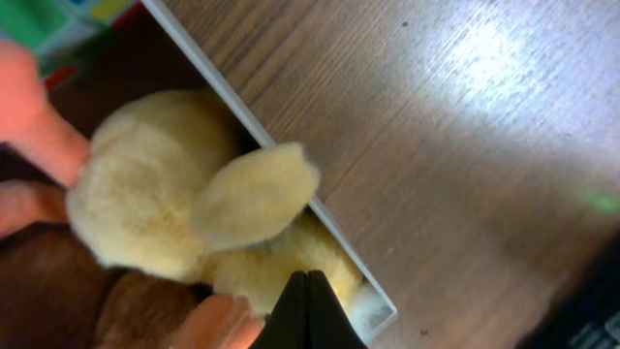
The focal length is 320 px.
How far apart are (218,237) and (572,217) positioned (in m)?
0.278

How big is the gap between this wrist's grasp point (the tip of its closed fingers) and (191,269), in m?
0.052

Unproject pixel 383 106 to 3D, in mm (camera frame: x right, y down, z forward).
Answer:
(42, -40, 183)

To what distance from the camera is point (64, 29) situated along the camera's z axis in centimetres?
9.2

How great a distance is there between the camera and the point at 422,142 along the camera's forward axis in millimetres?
196

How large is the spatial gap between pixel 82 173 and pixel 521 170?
25.3 cm

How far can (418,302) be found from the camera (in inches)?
9.38

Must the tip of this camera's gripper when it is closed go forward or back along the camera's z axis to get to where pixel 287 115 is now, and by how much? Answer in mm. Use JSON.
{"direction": "forward", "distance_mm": 77}

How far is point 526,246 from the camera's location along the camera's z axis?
245mm

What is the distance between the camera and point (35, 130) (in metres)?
0.090

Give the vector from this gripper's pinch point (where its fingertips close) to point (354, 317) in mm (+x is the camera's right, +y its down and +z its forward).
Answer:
(32, 70, 134)

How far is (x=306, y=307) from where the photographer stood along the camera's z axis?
0.230 feet

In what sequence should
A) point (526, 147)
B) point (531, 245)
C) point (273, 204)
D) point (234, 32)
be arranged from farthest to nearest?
point (531, 245) > point (526, 147) > point (234, 32) > point (273, 204)

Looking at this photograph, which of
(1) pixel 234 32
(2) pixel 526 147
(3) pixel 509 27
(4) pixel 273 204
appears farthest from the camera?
(2) pixel 526 147

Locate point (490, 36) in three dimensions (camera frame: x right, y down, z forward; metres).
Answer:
(0.106, -0.082, 0.184)

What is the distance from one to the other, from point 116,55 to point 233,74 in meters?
0.054

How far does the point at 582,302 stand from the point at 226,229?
0.332 meters

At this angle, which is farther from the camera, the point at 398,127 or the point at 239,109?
the point at 398,127

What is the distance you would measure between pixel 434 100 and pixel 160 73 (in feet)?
0.500

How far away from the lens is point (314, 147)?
181 mm

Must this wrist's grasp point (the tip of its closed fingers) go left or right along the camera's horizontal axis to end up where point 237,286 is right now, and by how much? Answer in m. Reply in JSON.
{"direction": "left", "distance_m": 0.029}

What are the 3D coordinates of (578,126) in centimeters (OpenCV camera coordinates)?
(19.0, -3.4, 22.0)

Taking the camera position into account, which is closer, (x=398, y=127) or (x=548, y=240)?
(x=398, y=127)

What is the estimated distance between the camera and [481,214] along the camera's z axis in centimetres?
22.5

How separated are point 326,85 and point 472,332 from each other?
0.238 meters

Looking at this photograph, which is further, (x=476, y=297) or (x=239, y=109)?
(x=476, y=297)

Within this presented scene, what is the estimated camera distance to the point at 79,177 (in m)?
0.100
